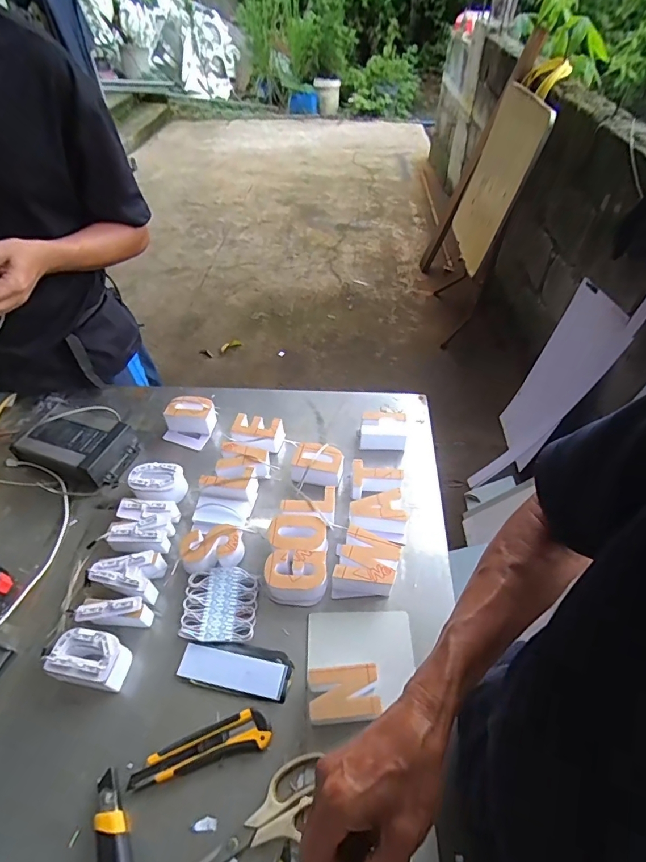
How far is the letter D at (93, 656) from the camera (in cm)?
55.7
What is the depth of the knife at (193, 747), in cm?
50.4
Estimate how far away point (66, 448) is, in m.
0.754
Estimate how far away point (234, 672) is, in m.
0.561
